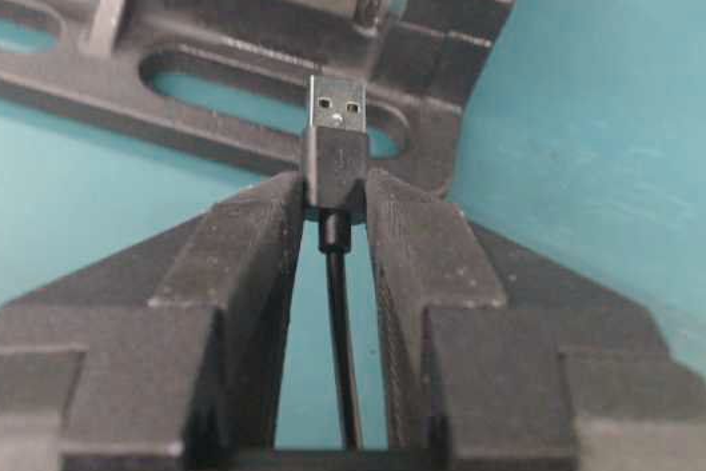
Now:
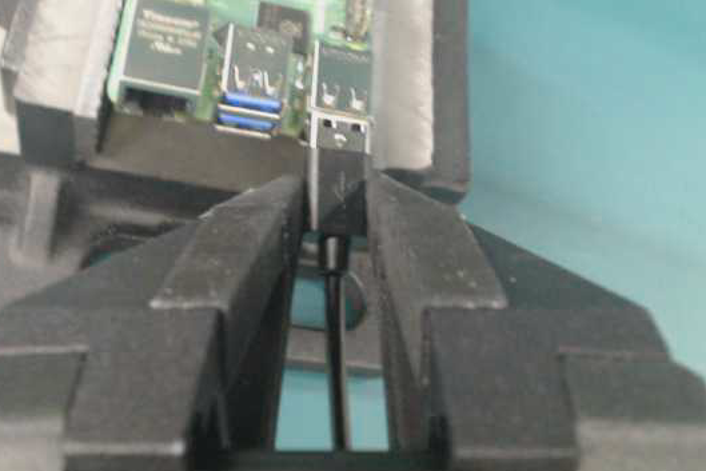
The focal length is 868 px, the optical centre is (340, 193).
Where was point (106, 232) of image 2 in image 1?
[169, 41]
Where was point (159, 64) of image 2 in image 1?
out of view
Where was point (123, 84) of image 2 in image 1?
out of view
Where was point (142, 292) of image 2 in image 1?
on the gripper
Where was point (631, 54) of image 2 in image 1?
out of view
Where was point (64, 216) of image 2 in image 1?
[133, 21]
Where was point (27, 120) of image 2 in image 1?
out of view
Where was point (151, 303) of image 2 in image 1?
on the gripper
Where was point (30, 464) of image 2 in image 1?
on the gripper
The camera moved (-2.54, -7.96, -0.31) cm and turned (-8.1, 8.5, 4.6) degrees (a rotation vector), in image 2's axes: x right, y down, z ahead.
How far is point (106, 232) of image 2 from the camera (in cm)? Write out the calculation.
In image 1: (169, 41)
Lens distortion: small
Corrected for the turn = (169, 41) rotated by (8.1, -8.5, -4.6) degrees = (3, -78)
Parallax in y = -78 - 232 = -310 px
Pixels from centre = -78 - 193 = -271 px
Depth = (focal length * move down - pixels from centre * move ahead) / parallax = (868 * (-7.96) - (-271) * (-0.31)) / (-310) = (-6909.28 - 84.01) / (-310) = -6993.29 / (-310) = 22.6 cm
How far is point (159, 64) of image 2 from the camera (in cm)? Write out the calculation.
In image 1: out of view, so can't triangulate
Depth: about 17.7 cm
